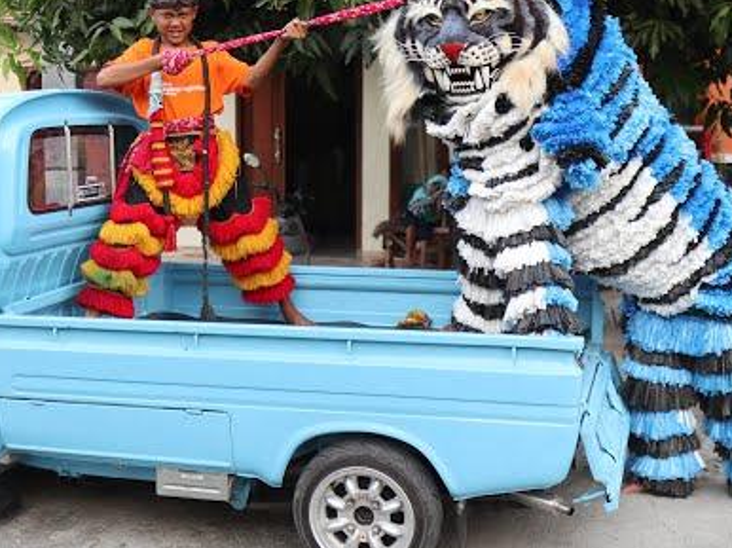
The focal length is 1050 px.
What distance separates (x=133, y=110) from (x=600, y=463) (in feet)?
9.03

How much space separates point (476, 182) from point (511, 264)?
35 centimetres

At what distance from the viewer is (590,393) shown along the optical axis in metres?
3.86

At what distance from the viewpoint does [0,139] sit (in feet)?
13.3

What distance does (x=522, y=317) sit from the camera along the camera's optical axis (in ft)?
12.8

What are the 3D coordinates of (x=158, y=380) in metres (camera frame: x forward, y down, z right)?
(3.75, 0.38, -0.75)

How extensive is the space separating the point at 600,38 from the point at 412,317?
55.3 inches

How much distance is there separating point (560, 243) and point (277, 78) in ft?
19.8

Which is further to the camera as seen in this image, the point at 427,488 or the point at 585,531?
the point at 585,531

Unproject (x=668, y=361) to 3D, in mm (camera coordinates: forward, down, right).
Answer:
(4534, 370, 1282)

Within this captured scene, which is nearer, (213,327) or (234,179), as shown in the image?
(213,327)

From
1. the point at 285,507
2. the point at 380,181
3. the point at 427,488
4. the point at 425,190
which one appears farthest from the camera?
the point at 380,181

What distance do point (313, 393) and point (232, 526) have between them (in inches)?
40.3

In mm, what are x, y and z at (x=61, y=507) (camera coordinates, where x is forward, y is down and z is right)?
(4514, 1012, -1320)

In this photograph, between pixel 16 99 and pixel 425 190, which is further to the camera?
pixel 425 190

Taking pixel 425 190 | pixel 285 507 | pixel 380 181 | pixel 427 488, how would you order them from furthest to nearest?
pixel 380 181 > pixel 425 190 > pixel 285 507 > pixel 427 488

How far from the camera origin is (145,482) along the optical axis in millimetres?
4825

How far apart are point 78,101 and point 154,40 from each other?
0.44 meters

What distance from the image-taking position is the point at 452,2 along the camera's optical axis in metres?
4.00

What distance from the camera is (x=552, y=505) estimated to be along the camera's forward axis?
145 inches

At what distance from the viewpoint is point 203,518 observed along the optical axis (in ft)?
14.5

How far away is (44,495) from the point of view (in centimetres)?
465

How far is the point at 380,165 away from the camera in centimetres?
970
